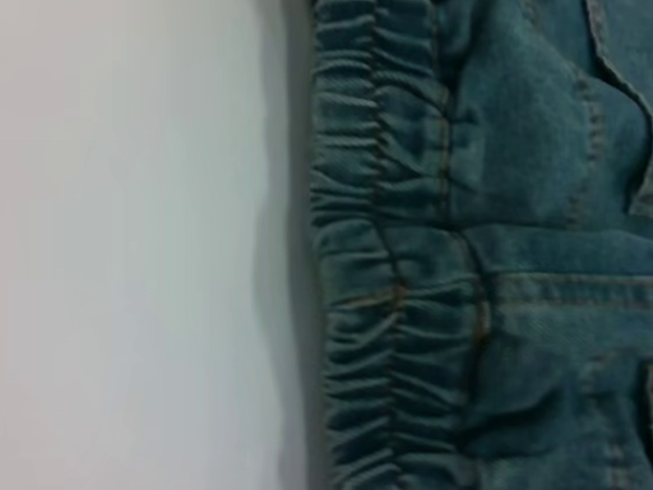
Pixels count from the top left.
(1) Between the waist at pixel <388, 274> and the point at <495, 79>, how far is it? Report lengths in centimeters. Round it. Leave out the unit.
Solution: 7
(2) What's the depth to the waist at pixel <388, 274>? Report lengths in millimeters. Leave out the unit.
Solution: 207
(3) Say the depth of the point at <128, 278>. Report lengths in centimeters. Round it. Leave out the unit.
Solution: 18
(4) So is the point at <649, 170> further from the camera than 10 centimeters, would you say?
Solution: Yes
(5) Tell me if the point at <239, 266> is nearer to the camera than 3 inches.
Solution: No
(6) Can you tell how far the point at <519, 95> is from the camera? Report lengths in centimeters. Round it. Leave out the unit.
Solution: 23
